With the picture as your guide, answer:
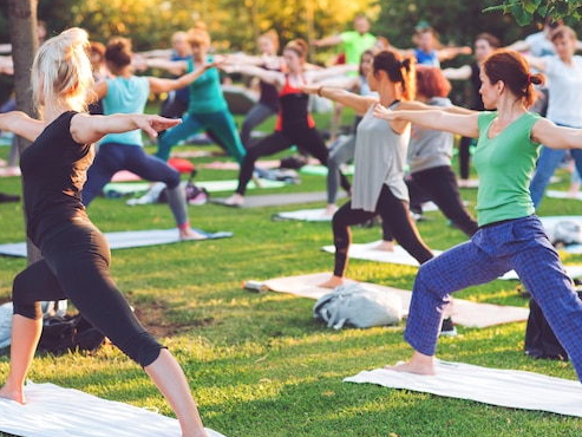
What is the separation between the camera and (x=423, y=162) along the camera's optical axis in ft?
30.6

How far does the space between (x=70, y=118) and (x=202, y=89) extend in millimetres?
8829

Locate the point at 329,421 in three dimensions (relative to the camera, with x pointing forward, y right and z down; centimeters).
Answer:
(542, 19, 100)

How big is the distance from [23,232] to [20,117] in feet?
20.6

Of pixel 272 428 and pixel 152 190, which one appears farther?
pixel 152 190

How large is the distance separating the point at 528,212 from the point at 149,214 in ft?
27.1

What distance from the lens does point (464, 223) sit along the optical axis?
9120mm

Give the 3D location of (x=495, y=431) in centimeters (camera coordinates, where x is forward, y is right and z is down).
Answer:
(521, 97, 101)

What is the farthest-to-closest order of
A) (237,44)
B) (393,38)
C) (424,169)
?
(237,44)
(393,38)
(424,169)

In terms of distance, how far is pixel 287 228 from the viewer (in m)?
12.2

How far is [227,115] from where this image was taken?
14.1 meters

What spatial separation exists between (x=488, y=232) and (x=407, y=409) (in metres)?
1.01

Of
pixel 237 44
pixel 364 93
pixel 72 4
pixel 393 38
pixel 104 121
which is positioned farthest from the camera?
pixel 237 44

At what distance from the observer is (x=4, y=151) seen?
21400 millimetres

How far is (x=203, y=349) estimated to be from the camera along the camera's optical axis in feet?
22.7

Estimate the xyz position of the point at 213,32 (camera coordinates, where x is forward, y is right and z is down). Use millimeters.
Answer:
(44248, -3157, -7536)

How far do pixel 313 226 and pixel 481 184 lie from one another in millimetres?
6653

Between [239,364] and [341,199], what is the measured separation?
333 inches

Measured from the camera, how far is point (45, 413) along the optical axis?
18.1 ft

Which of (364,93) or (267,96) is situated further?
(267,96)

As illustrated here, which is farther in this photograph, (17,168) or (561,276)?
(17,168)

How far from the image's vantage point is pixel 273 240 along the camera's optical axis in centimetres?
1146

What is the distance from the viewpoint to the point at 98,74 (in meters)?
11.3
